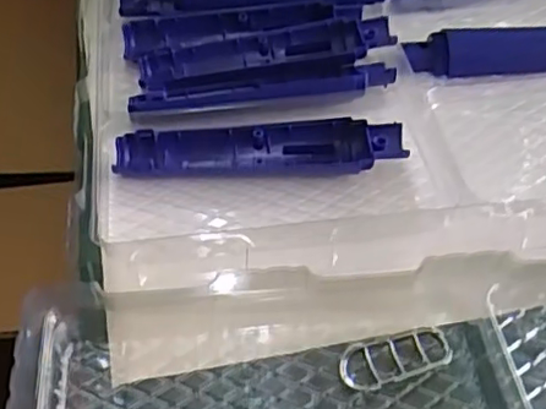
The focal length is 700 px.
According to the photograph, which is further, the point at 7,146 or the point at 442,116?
the point at 7,146

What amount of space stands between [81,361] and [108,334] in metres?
0.018

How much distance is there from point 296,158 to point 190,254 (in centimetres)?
9.2

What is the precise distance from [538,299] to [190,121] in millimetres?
214

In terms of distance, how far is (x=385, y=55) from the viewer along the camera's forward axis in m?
0.460

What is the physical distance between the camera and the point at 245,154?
0.412m

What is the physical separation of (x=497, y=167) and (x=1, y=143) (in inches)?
27.28

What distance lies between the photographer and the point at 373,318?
347mm

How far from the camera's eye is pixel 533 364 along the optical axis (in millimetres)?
335

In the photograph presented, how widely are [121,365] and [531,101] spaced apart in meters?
0.302

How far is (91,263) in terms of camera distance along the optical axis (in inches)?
13.35

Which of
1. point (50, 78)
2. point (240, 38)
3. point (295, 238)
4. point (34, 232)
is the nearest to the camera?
point (295, 238)

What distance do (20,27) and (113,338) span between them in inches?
25.33

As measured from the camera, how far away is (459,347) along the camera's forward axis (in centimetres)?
34.0

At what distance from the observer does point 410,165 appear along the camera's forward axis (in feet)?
1.382

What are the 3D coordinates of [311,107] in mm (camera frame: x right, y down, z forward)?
(24, -61, 436)

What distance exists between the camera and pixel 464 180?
0.416 meters

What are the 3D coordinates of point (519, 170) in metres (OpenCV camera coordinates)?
(0.142, -0.020, 0.413)

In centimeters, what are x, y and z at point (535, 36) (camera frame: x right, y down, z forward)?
(18.1, -11.7, 49.3)

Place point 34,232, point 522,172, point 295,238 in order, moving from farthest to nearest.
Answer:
point 34,232 → point 522,172 → point 295,238

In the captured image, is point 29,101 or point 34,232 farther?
point 29,101

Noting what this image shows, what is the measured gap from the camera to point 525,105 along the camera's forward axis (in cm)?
45.1

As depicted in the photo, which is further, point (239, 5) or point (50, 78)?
point (50, 78)
